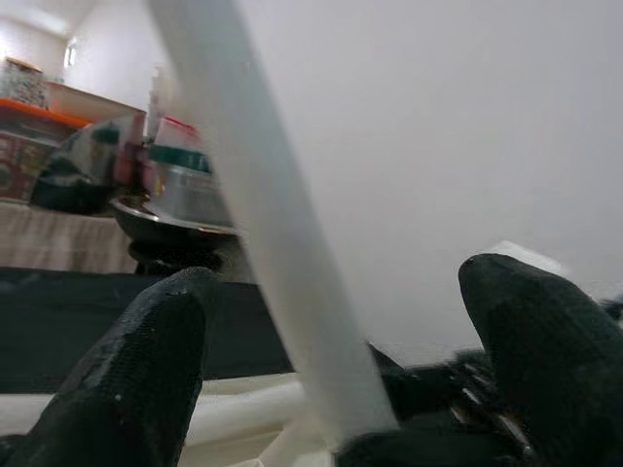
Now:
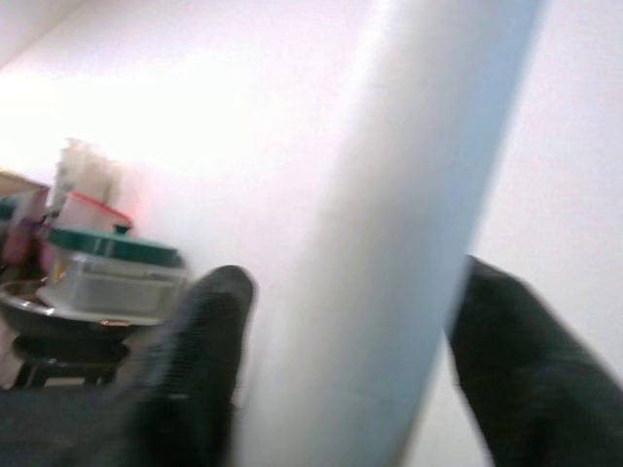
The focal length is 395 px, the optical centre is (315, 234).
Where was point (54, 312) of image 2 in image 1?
[159, 220]
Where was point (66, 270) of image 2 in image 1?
[166, 184]
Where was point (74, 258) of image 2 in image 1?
[173, 170]
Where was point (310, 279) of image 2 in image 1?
moved
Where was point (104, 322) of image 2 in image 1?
[201, 229]
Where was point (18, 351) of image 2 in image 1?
[133, 253]
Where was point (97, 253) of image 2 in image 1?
[191, 167]
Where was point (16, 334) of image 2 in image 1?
[130, 239]
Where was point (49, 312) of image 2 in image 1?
[156, 219]
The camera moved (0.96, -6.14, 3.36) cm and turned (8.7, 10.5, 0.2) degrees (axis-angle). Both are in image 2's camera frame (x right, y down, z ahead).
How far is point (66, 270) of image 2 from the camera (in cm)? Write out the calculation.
In image 1: (166, 184)
Lens distortion: small
Corrected for the turn = (166, 184) rotated by (-8.7, -10.5, -0.2) degrees = (78, 243)
Disparity in y = 243 − 270 = -27 px
Pixels from centre = 243 − 234 = 9 px
Depth = (focal length × move down − pixels from centre × move ahead) ÷ disparity = (395 × (-6.14) − 9 × 3.36) ÷ (-27) = (-2425.3 − 30.24) ÷ (-27) = -2455.54 ÷ (-27) = 90.9 cm
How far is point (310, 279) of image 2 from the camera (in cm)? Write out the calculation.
In image 1: it moved, so can't triangulate
Depth ≈ 6.7 cm
